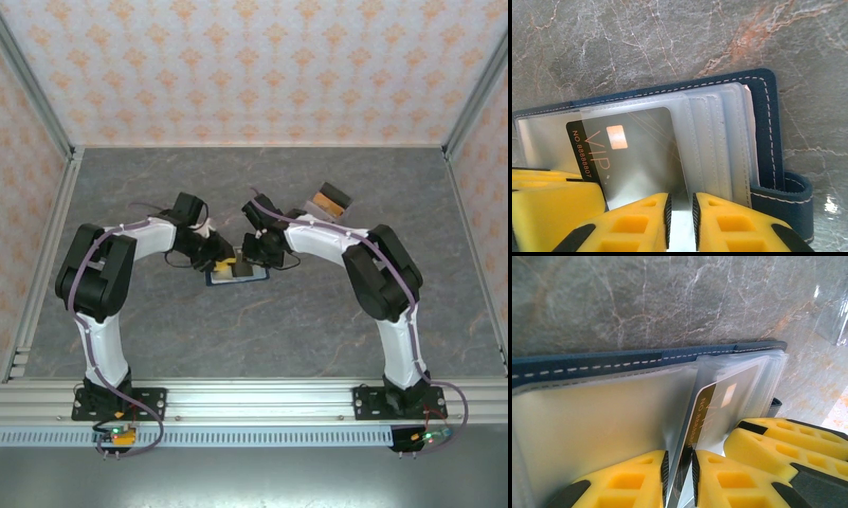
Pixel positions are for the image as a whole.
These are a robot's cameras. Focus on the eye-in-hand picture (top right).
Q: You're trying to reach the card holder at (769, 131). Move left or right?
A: right
